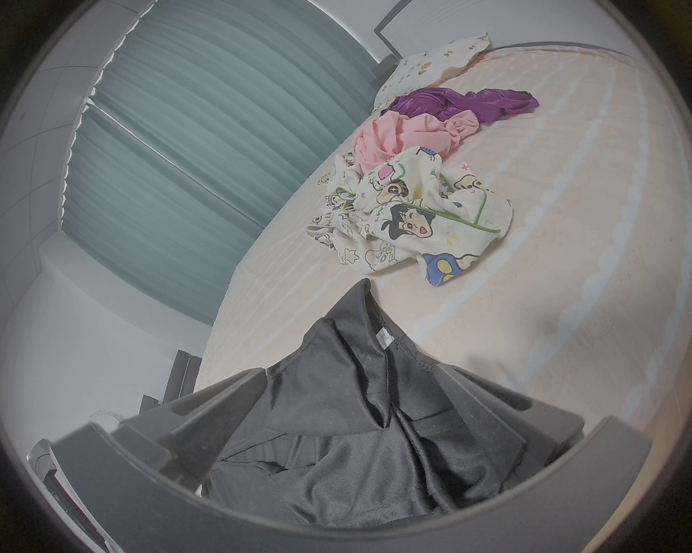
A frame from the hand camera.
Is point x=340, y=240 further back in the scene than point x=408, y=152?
Yes.
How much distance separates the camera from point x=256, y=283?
Approx. 0.624 metres.
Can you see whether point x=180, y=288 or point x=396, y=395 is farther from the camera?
Point x=180, y=288.
